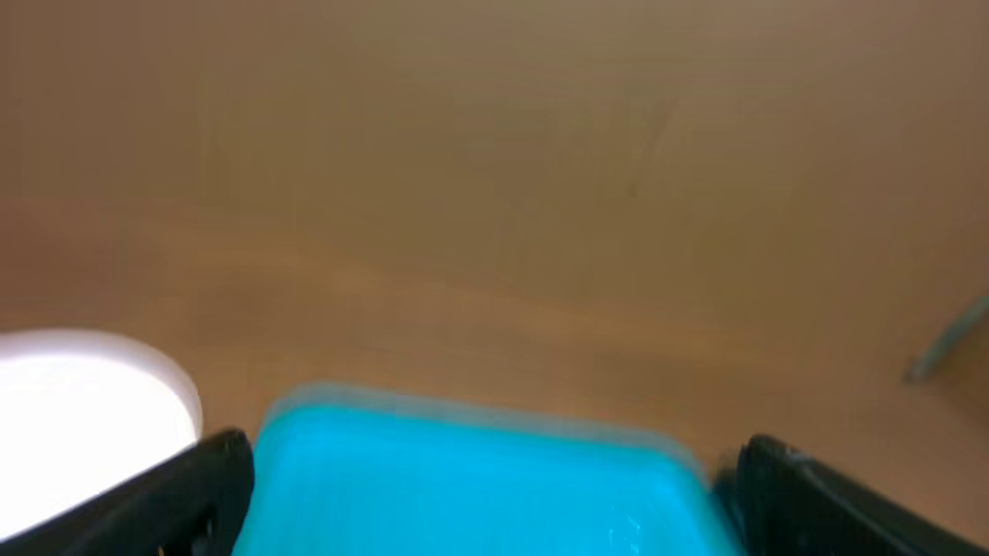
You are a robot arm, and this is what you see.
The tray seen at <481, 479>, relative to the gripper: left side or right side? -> The tray seen at <481, 479>? left.
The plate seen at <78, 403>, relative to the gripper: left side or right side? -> The plate seen at <78, 403>? left.
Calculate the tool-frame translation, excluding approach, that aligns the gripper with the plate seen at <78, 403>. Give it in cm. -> The gripper should go 28.4cm to the left and 15.2cm down.
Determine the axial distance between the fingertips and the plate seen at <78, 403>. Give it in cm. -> Roughly 19.4cm.
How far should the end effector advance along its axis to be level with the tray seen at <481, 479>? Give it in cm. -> 21.9cm ahead.
